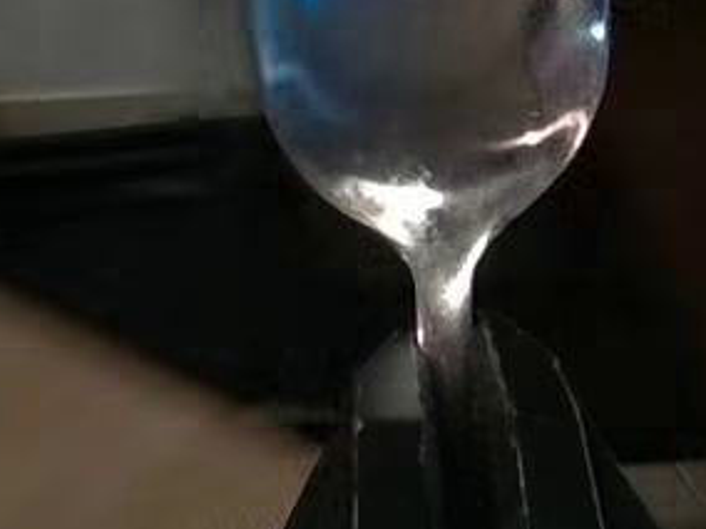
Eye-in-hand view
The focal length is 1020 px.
Can you see the spoon? Answer: yep
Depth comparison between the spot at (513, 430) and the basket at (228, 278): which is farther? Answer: not in the image
Estimate the real-world distance between the spot at (351, 420) and the spot at (528, 189). (in meters) Answer: 0.041
Need depth of the spot at (431, 346) from the camera. (in meters) Answer: 0.105
